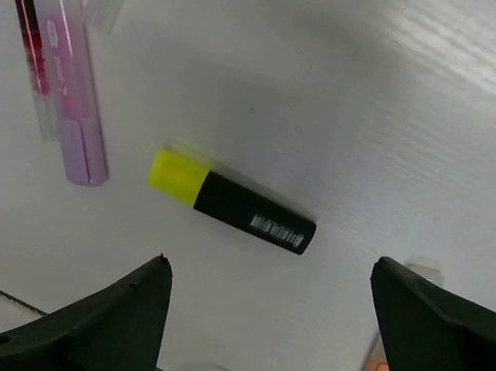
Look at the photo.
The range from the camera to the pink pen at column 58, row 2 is 21 centimetres.
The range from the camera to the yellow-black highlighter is 24 centimetres.
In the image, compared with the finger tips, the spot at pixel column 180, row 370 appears lower.
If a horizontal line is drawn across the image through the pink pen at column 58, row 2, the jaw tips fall below it.
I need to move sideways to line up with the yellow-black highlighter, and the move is 3 centimetres to the left.
